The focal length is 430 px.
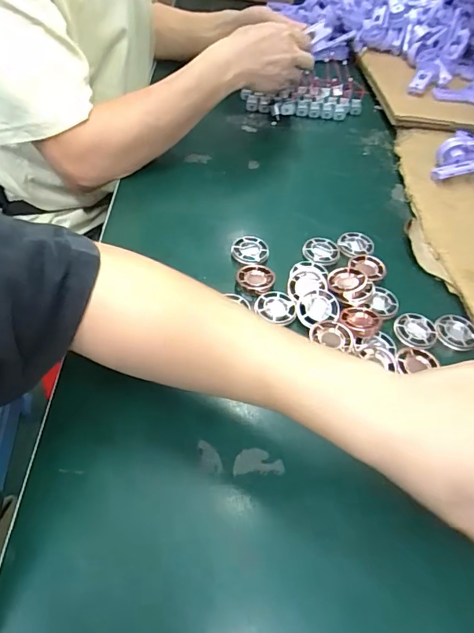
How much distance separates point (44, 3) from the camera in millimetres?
443

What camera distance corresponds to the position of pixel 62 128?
47.1 centimetres

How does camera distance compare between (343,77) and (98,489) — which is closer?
(98,489)

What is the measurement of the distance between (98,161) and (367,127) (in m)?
0.427

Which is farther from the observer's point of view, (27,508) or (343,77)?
(343,77)

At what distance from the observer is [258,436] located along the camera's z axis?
1.085 feet

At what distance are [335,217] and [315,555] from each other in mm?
380

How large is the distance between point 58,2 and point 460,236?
0.518m

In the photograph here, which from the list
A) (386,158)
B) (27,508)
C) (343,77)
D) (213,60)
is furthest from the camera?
(343,77)

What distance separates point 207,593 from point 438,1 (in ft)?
3.484

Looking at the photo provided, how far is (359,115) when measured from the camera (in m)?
0.697

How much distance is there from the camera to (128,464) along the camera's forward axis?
1.020ft

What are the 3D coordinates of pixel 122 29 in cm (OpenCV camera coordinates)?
(-14.7, -36.7, 54.6)

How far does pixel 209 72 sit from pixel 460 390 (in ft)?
1.504

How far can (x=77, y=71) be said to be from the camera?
1.591ft

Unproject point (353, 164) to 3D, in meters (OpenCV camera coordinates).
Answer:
(0.165, -0.216, 0.605)

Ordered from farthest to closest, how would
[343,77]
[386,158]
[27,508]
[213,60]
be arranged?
[343,77] → [386,158] → [213,60] → [27,508]

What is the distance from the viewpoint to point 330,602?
0.880 ft

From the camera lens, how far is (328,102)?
0.693 m

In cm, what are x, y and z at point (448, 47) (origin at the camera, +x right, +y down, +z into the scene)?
(39.3, -49.8, 79.1)

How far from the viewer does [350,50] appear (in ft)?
2.713

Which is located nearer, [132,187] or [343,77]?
[132,187]

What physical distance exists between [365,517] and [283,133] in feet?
1.787
